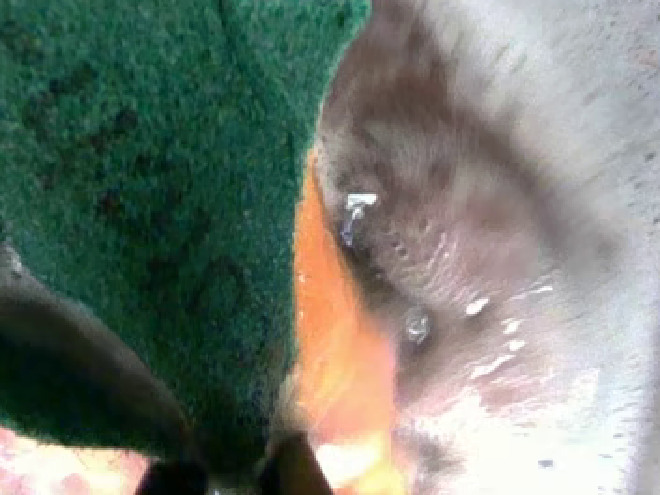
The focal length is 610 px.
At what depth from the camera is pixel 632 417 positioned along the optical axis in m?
0.120

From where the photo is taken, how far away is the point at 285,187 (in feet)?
0.278

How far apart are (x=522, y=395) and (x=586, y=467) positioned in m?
0.021

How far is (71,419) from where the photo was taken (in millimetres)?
87

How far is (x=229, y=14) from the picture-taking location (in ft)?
0.249

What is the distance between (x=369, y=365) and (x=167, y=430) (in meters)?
0.034

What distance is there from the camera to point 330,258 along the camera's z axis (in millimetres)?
95

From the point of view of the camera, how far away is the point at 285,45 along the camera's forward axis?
8.1 cm

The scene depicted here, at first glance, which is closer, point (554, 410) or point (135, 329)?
point (135, 329)

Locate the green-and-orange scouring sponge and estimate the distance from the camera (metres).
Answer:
(71, 170), 0.077 metres

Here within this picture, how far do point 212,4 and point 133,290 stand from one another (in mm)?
40

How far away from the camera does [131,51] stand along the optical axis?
0.242 feet

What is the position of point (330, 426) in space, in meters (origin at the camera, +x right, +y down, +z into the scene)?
(0.000, 0.029, 0.099)

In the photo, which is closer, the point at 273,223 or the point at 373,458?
the point at 273,223

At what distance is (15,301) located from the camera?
85 millimetres

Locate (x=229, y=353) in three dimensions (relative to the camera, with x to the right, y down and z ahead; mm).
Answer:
(-15, 15, 87)

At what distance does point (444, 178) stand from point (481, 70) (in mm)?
18

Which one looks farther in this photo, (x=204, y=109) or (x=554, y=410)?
(x=554, y=410)
